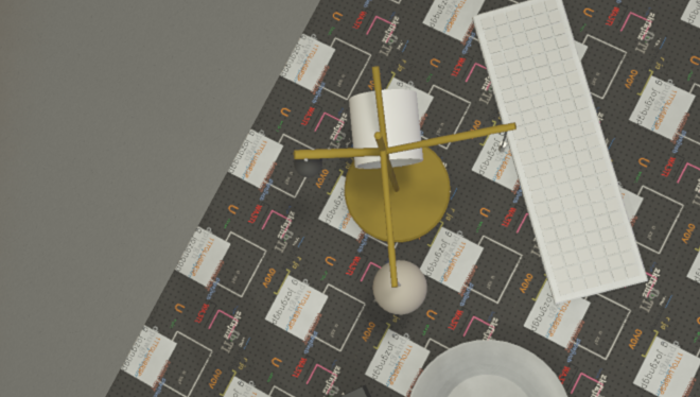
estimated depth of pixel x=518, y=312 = 4 feet
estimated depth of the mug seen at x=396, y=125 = 4 feet
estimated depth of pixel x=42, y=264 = 8 feet
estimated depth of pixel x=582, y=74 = 4 feet
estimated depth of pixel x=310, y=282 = 4 feet
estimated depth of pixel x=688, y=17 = 4 feet
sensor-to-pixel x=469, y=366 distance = 4 feet
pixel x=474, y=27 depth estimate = 4 feet
